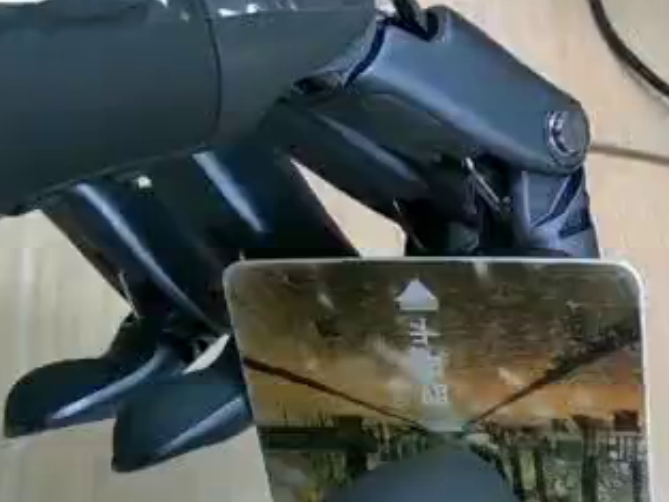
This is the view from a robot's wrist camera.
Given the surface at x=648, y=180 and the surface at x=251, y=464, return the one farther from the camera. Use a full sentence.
When the surface at x=648, y=180 and the surface at x=251, y=464 are compared by camera distance, the farther is the surface at x=648, y=180.
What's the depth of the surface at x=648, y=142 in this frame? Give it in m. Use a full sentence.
Seen from the camera, the surface at x=648, y=142 lies at a depth of 0.310 meters.
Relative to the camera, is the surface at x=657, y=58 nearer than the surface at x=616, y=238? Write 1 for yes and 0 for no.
0
